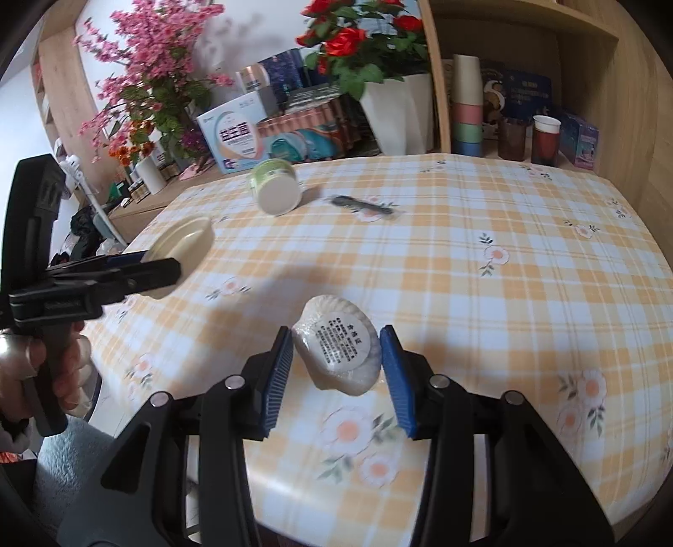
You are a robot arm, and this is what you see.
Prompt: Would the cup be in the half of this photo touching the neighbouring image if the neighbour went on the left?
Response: No.

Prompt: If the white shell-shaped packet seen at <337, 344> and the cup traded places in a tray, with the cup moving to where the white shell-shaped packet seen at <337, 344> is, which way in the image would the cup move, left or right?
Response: Left.

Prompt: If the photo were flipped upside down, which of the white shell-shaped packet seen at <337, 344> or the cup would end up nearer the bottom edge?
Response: The cup.

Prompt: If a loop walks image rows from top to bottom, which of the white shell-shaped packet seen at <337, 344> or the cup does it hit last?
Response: The white shell-shaped packet.

